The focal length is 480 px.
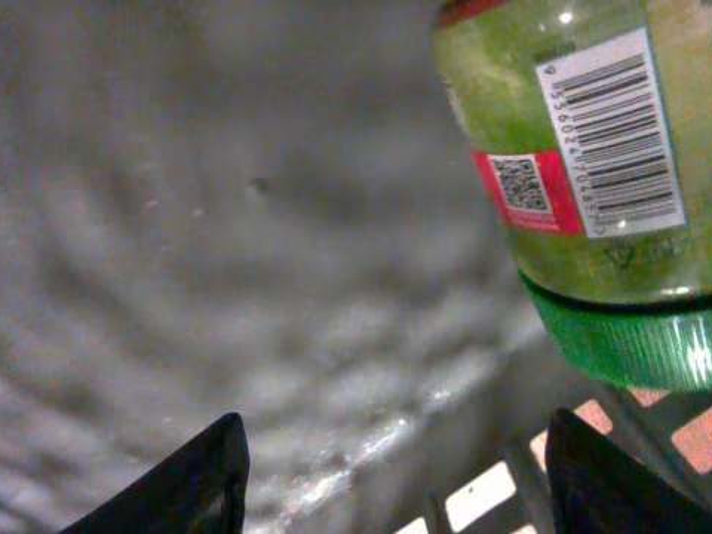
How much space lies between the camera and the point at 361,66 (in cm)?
11.4

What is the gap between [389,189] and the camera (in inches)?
5.03

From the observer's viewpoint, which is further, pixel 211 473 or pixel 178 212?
pixel 178 212

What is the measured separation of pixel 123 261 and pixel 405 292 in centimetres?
7.9

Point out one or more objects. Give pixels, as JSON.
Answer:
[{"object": "green cap", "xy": [696, 327]}, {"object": "green bottle", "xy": [653, 134]}]

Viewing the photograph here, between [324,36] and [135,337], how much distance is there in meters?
0.10

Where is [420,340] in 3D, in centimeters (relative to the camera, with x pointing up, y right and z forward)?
(-2.3, 2.0, 15.0)

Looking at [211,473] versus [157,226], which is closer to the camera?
[211,473]

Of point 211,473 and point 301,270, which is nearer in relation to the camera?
point 211,473

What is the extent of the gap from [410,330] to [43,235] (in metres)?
0.10

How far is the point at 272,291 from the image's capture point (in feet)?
0.47

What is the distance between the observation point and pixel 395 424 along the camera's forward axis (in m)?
0.17

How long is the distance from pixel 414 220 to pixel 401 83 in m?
0.04

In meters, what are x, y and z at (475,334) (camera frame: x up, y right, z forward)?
(-0.021, 0.038, 0.149)

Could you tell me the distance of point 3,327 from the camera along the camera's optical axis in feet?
0.48

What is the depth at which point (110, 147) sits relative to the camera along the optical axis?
0.12 metres

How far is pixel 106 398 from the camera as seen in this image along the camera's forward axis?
15.8 centimetres

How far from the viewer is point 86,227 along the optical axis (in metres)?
0.13
